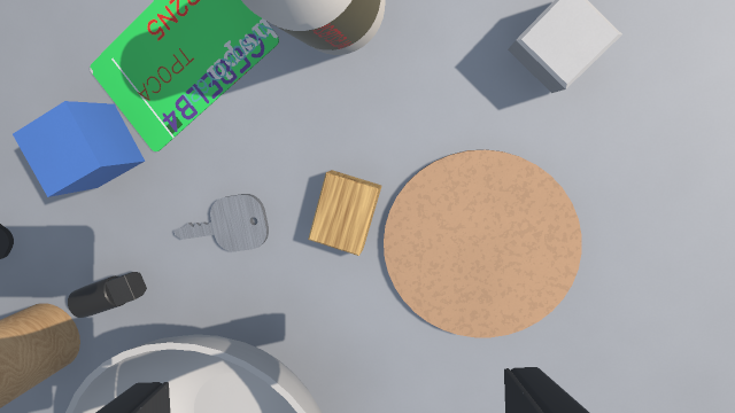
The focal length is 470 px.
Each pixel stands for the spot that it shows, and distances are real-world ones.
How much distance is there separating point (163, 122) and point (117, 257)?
78 mm

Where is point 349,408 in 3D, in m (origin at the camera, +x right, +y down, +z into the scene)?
(-0.009, 0.105, 0.246)

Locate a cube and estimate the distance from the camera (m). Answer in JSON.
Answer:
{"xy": [564, 43], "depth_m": 0.175}

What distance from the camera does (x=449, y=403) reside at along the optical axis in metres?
0.24

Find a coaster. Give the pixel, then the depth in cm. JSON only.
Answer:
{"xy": [482, 243], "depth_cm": 21.6}

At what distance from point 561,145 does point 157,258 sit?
8.14 inches

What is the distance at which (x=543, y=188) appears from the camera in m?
0.21

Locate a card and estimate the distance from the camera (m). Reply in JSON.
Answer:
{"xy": [180, 62], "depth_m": 0.227}

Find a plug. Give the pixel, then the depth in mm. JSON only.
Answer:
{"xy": [106, 294], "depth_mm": 237}

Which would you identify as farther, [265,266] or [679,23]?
[265,266]

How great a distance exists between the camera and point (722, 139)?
0.645 feet

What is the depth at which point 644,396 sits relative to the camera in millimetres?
220

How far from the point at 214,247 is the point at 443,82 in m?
0.14

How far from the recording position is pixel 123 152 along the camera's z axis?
227mm

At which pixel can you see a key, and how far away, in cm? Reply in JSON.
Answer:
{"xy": [232, 224], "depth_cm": 23.4}

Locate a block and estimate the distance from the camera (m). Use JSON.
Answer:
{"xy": [345, 212], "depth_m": 0.214}

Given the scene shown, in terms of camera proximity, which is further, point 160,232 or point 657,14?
point 160,232

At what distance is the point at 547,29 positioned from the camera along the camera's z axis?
0.576 ft

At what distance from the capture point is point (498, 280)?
217 mm

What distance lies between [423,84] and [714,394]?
0.19 meters

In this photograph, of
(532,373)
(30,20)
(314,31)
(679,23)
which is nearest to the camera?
(532,373)

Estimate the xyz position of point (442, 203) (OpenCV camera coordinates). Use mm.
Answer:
(34, -1, 216)

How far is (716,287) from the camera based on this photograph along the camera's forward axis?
20.7cm
